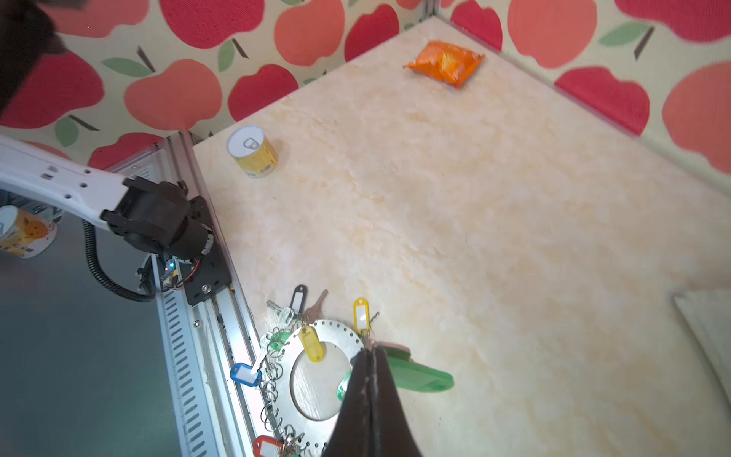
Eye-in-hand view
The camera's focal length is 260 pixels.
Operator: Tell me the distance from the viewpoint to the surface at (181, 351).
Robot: 387mm from the camera.
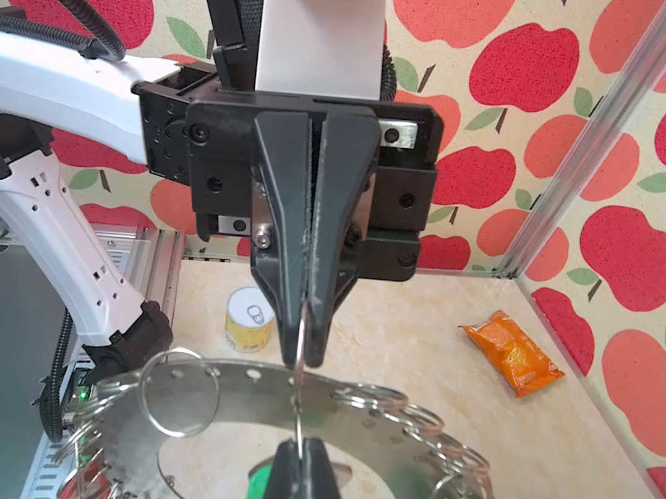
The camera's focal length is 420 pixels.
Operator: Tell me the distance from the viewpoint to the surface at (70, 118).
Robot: 275mm from the camera.
